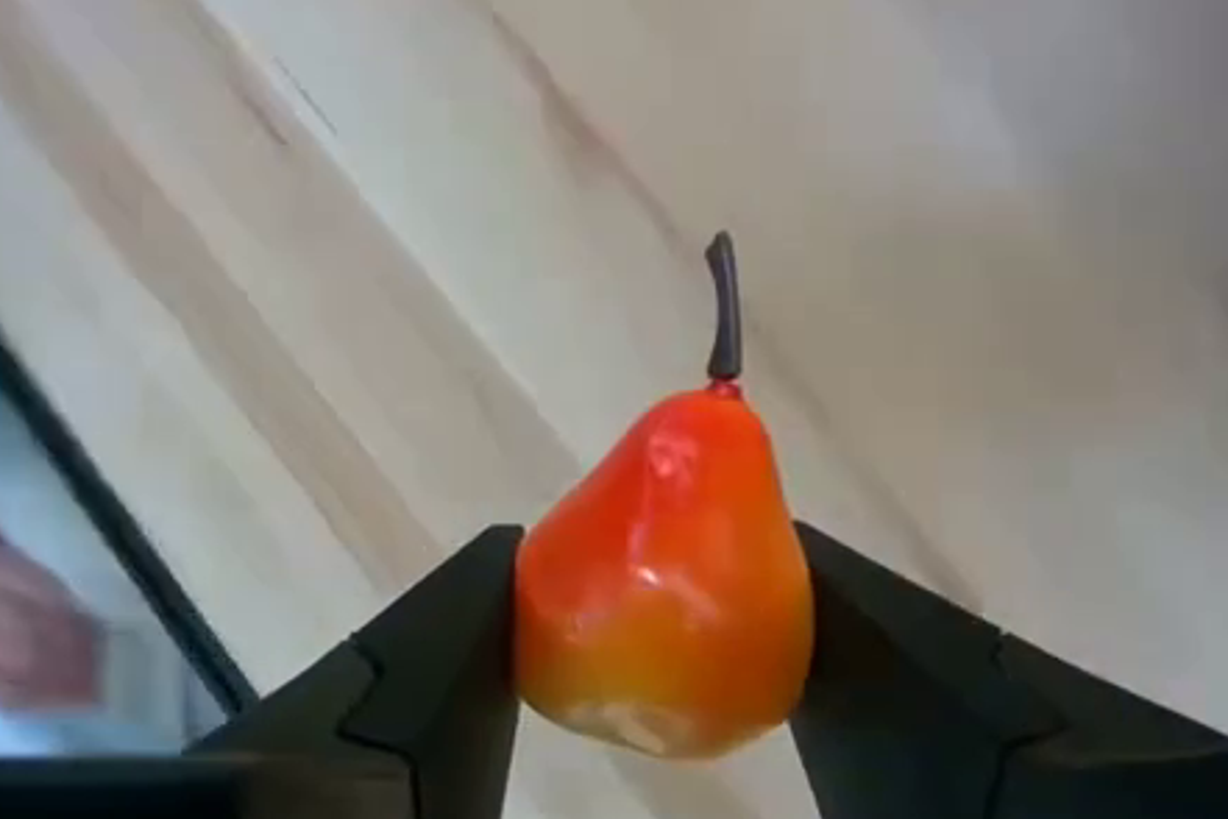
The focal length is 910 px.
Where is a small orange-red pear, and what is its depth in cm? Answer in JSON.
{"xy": [664, 591], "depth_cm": 8.0}
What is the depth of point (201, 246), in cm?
20.7
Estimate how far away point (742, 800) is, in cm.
16.6
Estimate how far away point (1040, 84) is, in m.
0.109
